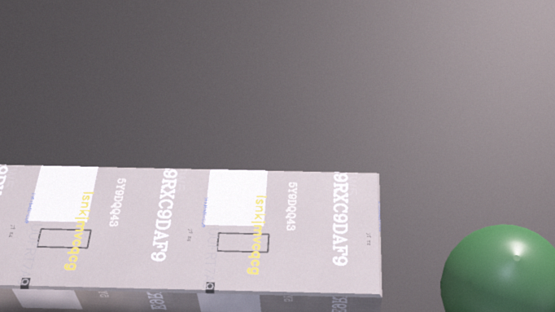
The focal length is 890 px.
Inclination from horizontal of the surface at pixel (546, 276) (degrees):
30
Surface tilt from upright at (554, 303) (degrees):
38
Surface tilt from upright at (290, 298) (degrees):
2
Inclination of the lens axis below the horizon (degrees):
55
